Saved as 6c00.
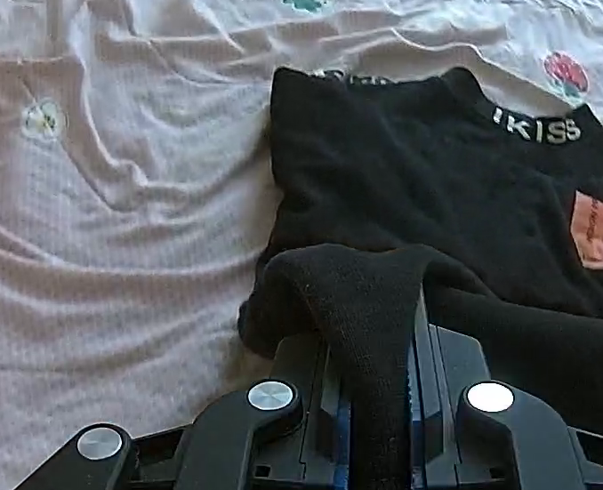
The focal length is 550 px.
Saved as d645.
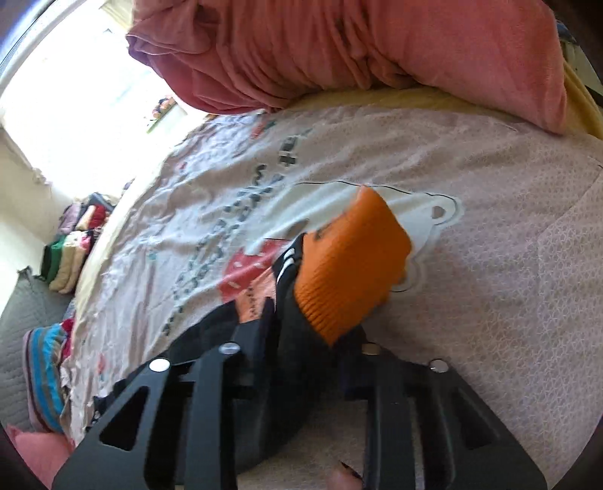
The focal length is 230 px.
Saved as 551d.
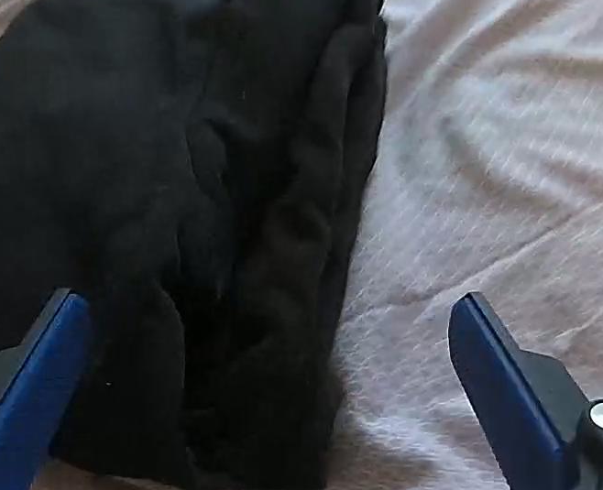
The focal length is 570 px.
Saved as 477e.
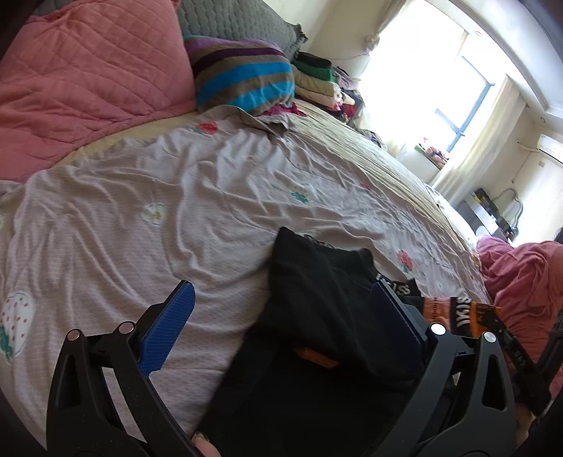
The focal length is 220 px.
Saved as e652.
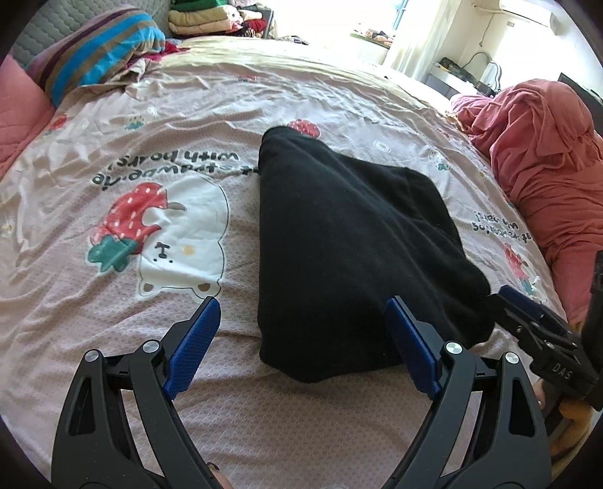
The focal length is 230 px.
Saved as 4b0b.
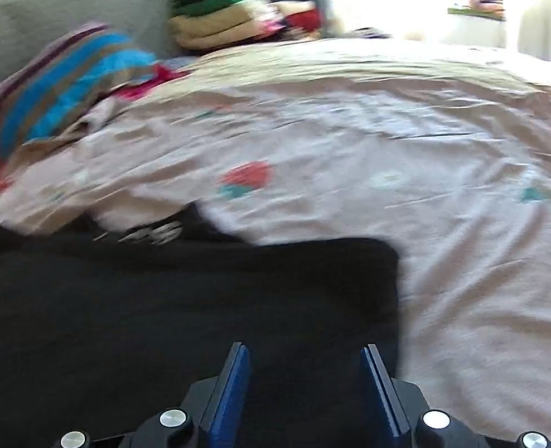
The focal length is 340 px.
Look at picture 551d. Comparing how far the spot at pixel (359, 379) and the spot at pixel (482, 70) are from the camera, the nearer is the spot at pixel (359, 379).
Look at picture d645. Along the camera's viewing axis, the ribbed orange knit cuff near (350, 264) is 8.1 centimetres out.
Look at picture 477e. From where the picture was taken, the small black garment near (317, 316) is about 20.5 centimetres away.
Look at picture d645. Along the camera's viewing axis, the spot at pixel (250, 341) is 7.9 centimetres out.
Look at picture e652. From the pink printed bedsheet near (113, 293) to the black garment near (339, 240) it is 17.9 centimetres.
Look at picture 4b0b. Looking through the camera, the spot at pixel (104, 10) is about 113.6 centimetres away.
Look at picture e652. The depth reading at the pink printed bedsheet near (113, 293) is 13.6 centimetres.
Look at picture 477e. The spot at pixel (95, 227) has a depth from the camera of 18.0 centimetres.
